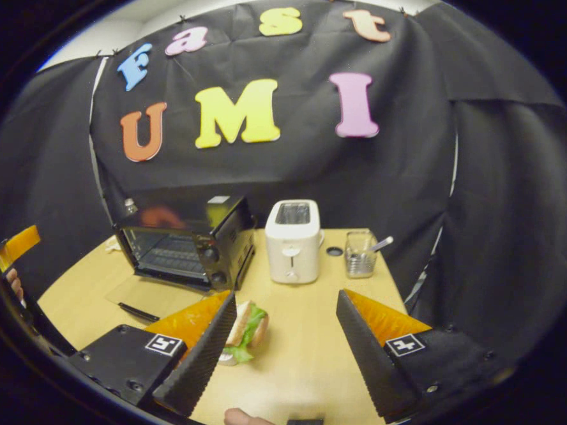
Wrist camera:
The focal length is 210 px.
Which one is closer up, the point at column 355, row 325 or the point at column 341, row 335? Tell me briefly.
the point at column 355, row 325
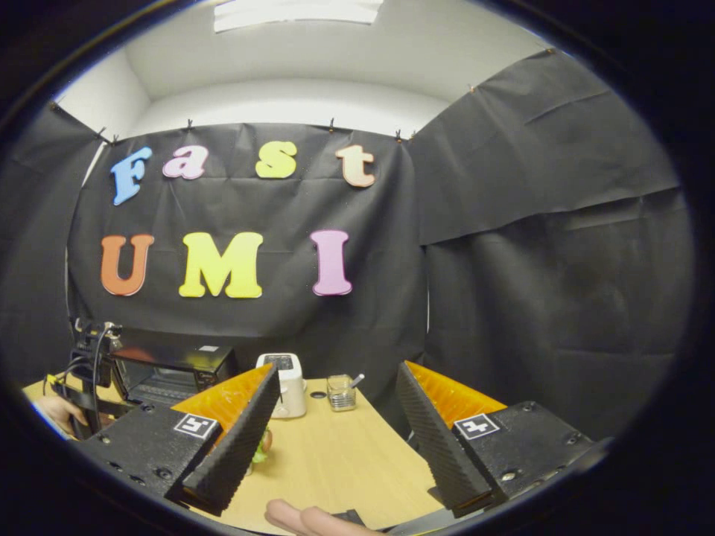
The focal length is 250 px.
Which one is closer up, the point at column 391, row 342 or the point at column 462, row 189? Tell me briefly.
the point at column 462, row 189
